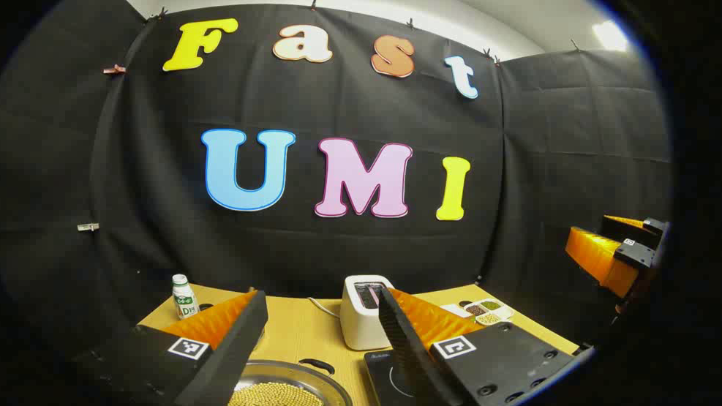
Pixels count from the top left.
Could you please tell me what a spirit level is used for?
A spirit level is used to check whether a surface is perfectly horizontal or vertical.
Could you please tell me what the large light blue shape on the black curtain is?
It is a cut-out of the letter U.
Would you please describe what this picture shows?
A wide-angle view shows a gripper with orange fingers over a wooden table holding several items, in front of a black curtain decorated with colourful letters.
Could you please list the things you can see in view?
I can see colourful letters, a black curtain, clips, a wooden table, a small white bottle, a white appliance, a pan of small yellowish beads or grains, and orange and black gripper parts.
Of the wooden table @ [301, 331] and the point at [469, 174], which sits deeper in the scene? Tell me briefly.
I'd go with the point at [469, 174].
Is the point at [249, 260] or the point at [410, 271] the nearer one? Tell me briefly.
The point at [249, 260], it seems.
